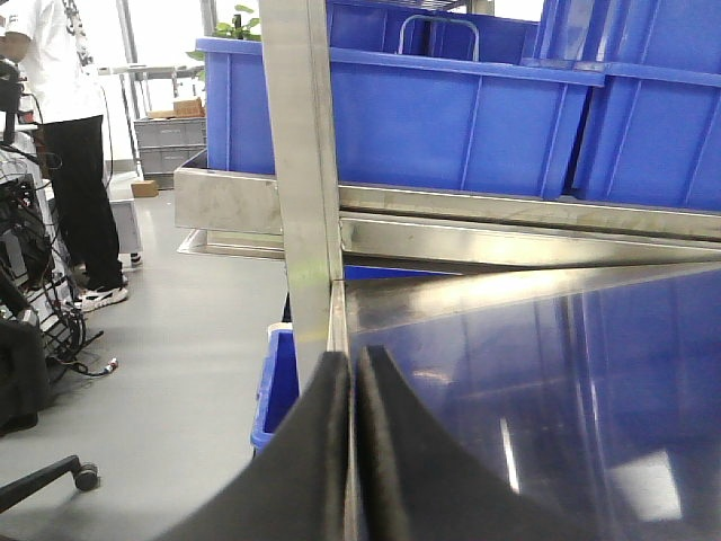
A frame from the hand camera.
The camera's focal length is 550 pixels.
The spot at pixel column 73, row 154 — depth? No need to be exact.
~2.15m
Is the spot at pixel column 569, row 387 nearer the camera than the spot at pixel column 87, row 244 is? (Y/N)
Y
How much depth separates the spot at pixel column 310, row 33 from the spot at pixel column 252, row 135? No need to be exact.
~0.11m
